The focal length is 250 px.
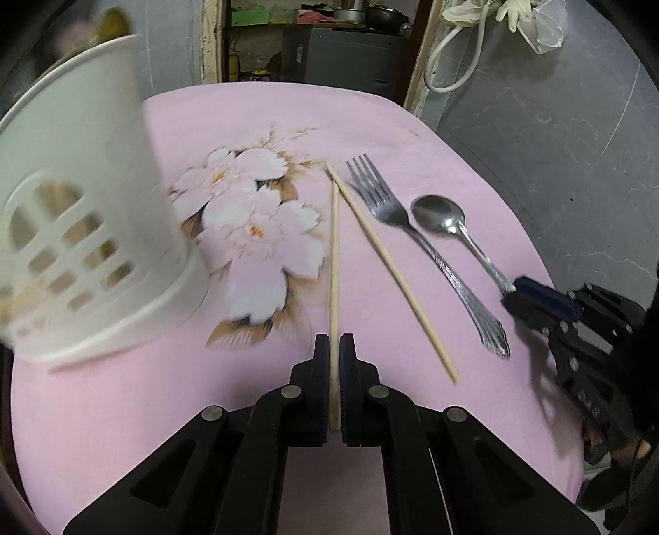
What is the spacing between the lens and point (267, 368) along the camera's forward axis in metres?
0.112

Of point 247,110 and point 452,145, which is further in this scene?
point 452,145

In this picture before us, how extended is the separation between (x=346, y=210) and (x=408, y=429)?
15.3cm

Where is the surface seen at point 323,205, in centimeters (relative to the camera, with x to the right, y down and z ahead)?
(-0.6, -5.3, 18.1)

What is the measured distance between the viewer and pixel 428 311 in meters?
0.143

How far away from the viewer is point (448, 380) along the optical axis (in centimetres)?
12.0

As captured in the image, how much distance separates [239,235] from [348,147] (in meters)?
0.150

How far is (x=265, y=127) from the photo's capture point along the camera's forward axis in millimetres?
231

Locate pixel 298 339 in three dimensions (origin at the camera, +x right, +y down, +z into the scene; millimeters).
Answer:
(-16, 31, 123)

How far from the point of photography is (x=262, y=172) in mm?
187

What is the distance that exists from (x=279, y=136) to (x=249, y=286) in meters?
0.172

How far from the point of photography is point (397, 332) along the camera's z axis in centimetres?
13.3

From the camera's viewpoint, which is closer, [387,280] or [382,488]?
[382,488]

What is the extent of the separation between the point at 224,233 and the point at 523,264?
23.6cm

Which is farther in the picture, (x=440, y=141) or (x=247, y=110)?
(x=440, y=141)

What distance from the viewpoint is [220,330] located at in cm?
11.6

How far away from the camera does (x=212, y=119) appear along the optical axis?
0.234 meters

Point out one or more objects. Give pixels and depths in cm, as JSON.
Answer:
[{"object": "pink flowered tablecloth", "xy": [433, 136], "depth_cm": 28.3}]
